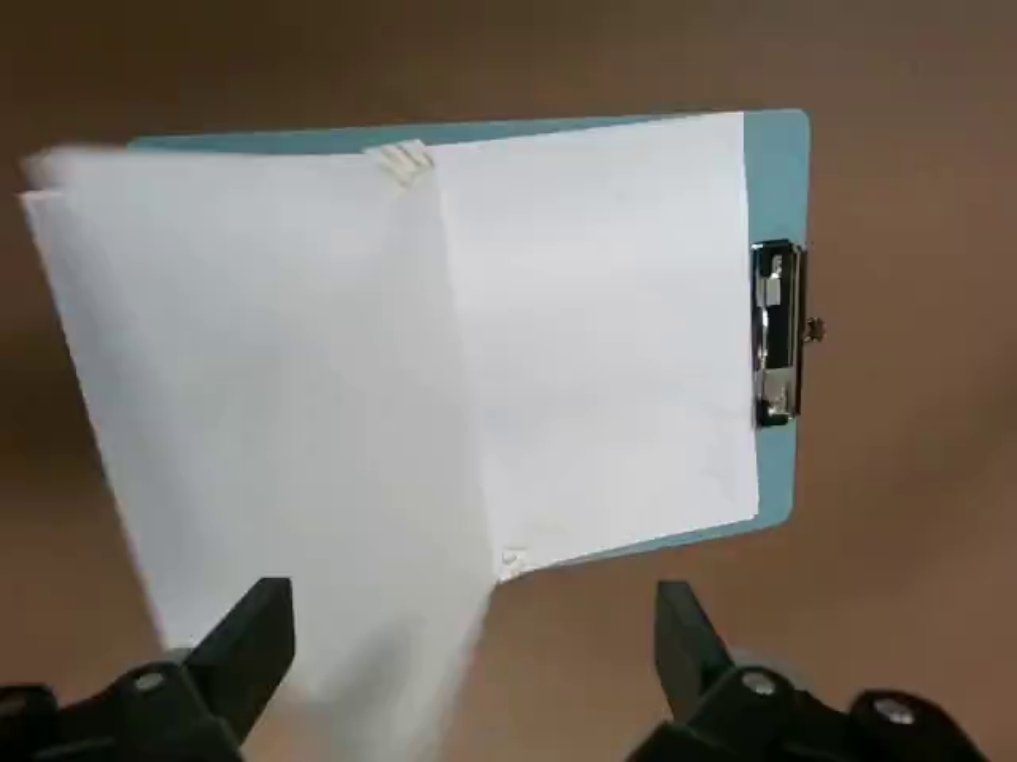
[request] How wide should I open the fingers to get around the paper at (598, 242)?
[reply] The paper at (598, 242) measures 14.7 cm across.
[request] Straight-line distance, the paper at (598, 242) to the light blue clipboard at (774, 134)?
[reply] The real-world distance between the paper at (598, 242) and the light blue clipboard at (774, 134) is approximately 10.3 cm.
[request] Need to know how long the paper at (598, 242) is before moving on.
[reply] The true length of the paper at (598, 242), not its pixel size, is 21.2 cm.
